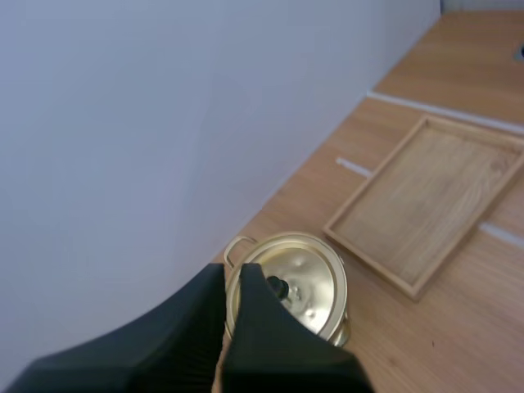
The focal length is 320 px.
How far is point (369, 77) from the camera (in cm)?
62.8
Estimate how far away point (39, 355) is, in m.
0.455
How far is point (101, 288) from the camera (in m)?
0.470
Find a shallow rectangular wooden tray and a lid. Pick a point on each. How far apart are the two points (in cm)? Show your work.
Shallow rectangular wooden tray: at (410, 216), depth ≈ 45.0 cm
Lid: at (303, 269), depth ≈ 40.8 cm
Difference across the image ≈ 17.0 cm
Depth difference = 45.0 - 40.8 = 4.2 cm
Distance = √(difference across the image² + depth difference²) = √(17.0² + 4.2²) = 17.5 cm
